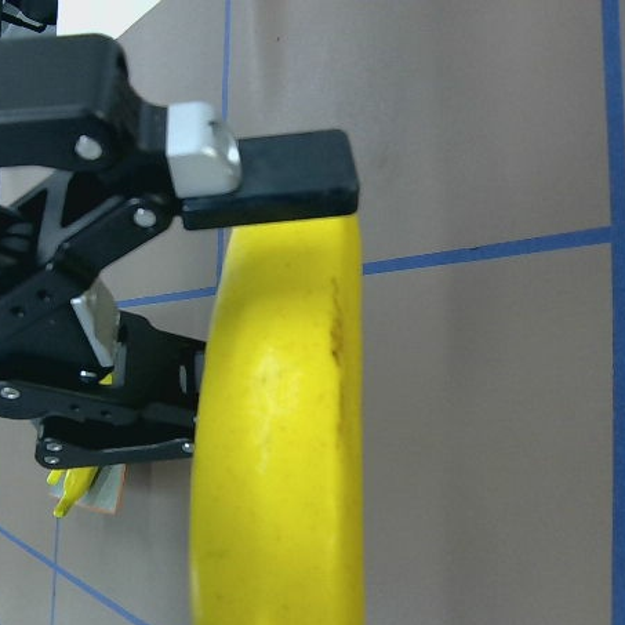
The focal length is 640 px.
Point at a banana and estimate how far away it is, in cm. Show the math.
Location: (279, 468)
Edge pixels: (196, 440), (360, 438)
Span in pixels = √((360 - 196)² + (440 - 438)²) = 164 px
Real span ≈ 3.9 cm
Distance = focal length × real span / span in pixels = 640 × 3.9 / 164 = 15.2 cm
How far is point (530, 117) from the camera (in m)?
0.43
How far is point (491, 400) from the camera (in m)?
0.44
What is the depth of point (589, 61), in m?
0.40
